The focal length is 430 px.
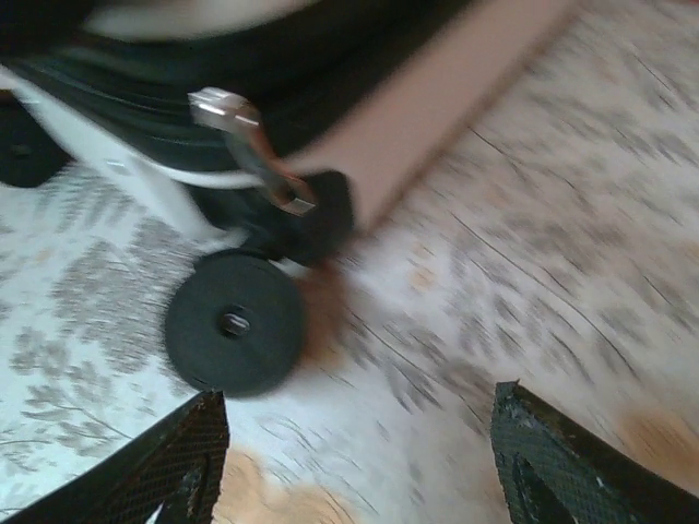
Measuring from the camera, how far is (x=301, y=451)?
0.18m

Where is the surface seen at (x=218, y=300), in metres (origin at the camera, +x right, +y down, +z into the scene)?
(-0.053, 0.014, 0.170)

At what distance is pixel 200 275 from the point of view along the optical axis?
17.4 centimetres

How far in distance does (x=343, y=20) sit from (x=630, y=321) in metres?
0.17

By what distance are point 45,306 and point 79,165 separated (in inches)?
5.21

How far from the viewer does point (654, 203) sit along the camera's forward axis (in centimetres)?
22.0

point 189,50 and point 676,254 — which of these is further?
point 676,254

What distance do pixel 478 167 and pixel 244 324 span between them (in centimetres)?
17.0

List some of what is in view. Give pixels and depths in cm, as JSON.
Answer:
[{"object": "wheel", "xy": [234, 322], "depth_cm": 16.9}]

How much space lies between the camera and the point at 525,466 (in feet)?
0.26

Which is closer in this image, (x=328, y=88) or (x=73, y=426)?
(x=328, y=88)

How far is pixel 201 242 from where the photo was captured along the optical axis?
258 mm

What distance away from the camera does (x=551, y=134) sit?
26.1 centimetres

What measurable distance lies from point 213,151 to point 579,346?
0.17 m

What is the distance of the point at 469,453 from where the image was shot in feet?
0.56

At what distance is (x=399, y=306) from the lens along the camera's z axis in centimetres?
21.2

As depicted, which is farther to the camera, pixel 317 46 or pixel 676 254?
pixel 676 254

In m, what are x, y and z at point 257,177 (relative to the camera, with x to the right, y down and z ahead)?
(-0.032, -0.030, 0.145)
